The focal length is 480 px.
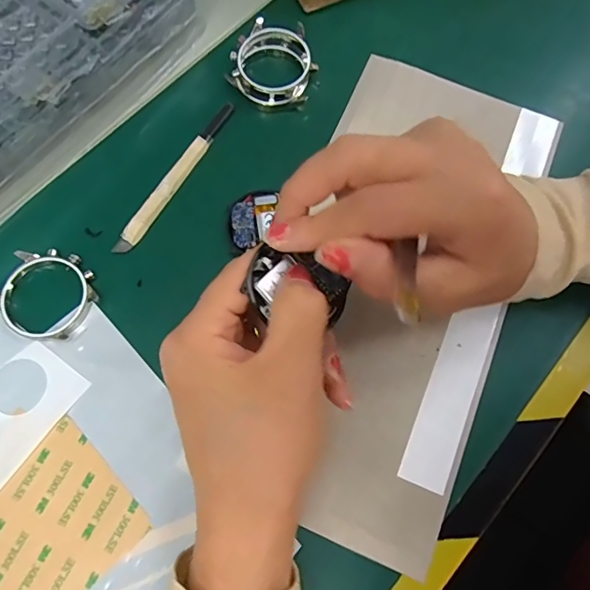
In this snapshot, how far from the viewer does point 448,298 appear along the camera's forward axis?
0.183 m

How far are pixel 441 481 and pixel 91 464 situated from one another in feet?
0.568

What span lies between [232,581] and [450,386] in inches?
5.71

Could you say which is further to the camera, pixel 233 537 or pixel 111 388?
pixel 111 388

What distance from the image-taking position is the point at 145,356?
0.831ft

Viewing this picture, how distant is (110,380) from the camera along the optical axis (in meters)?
0.249

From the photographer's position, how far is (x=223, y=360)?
16.7 cm

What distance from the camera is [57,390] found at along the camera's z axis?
9.74 inches

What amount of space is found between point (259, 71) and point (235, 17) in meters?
0.054

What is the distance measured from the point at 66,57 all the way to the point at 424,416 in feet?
0.917

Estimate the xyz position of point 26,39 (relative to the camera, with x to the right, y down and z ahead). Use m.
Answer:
(-0.150, -0.143, 0.268)

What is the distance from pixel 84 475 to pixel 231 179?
0.583 ft

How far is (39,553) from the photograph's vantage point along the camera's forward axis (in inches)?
8.85

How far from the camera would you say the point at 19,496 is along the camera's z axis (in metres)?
0.231

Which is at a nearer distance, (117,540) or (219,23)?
(117,540)

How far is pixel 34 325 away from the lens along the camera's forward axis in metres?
0.254

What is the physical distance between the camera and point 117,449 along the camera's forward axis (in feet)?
0.784

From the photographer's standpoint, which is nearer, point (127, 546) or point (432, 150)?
point (432, 150)

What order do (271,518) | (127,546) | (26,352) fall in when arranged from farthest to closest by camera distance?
(26,352), (127,546), (271,518)

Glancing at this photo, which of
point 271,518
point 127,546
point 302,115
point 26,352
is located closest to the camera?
point 271,518

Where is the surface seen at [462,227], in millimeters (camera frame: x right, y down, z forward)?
(59, -24, 167)

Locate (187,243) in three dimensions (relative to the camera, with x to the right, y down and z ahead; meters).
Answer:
(-0.061, -0.030, 0.274)

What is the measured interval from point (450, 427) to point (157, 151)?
0.232 m
